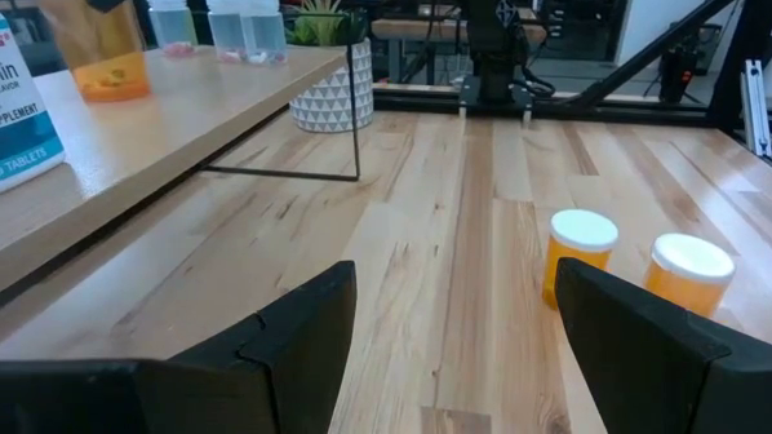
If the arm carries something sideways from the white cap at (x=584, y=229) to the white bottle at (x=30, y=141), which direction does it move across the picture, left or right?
Left.
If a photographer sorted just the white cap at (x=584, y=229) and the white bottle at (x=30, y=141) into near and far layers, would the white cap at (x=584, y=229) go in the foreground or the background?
The background.
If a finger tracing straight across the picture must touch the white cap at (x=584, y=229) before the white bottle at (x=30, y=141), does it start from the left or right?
Right.
